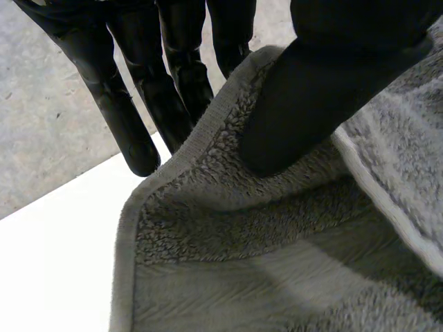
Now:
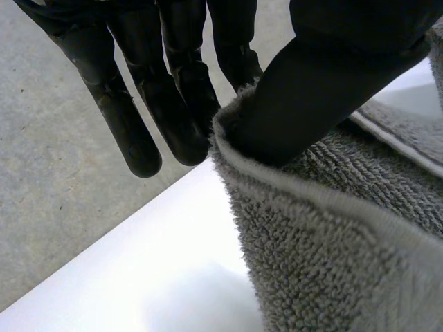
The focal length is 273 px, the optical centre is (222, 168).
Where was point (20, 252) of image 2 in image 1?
[5, 162]
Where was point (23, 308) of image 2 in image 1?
[4, 226]
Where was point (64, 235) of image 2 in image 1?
[60, 150]
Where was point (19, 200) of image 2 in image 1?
[4, 95]
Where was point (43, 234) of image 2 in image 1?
[35, 145]
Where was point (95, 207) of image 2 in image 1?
[100, 122]
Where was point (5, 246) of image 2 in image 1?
out of view
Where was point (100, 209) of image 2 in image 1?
[106, 126]
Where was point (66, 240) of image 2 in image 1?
[62, 156]
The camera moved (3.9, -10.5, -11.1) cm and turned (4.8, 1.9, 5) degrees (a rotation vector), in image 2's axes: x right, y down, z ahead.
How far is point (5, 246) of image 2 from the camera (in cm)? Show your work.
Match in image 1: out of view, so can't triangulate
Depth by eye ≈ 49.3 cm
